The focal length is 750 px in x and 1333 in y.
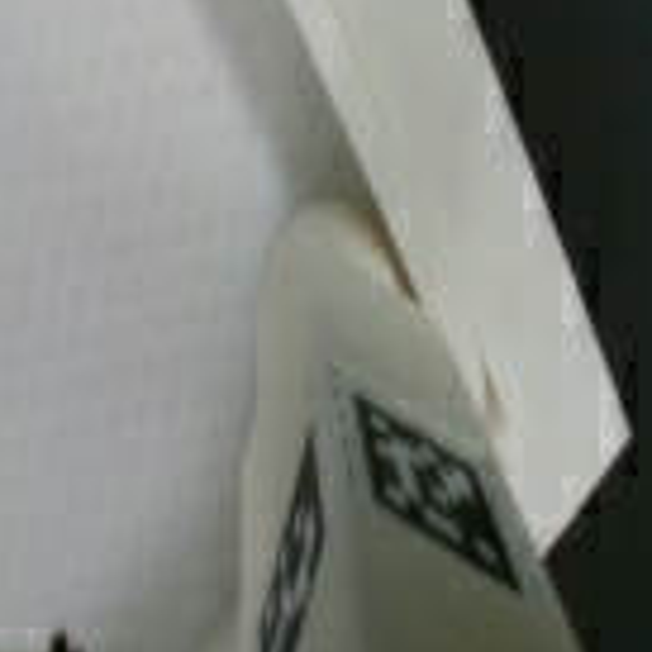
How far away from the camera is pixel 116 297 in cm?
17.5

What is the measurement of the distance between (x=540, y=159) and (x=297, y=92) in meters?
0.060

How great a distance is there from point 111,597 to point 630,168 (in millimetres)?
141

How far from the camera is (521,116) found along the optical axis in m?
0.178

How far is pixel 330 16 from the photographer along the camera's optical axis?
0.142 meters

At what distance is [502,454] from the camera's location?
0.163m

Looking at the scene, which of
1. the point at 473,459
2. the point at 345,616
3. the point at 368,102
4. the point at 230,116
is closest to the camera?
the point at 345,616

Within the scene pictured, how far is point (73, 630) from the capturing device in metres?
0.188

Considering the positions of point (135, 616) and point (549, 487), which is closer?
point (549, 487)

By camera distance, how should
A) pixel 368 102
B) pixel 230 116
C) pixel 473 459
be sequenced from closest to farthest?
pixel 473 459, pixel 368 102, pixel 230 116

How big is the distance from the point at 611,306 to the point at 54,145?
0.444 ft

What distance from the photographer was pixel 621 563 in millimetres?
203

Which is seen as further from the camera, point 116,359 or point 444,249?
point 116,359

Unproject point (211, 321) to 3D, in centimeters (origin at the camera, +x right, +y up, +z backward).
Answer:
(-2.7, 0.1, -17.8)

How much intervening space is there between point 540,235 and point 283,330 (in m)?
0.055

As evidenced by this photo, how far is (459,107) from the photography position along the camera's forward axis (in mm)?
148

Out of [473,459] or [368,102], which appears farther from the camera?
[368,102]

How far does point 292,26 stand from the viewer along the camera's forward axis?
16.8cm

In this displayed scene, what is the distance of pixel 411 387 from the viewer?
0.399 ft

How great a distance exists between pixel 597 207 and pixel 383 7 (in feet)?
0.236

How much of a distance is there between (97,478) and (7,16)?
0.062m

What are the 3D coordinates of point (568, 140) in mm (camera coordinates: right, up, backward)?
(59, 25, -180)

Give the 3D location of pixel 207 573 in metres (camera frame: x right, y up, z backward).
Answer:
(-0.030, -0.035, -0.189)
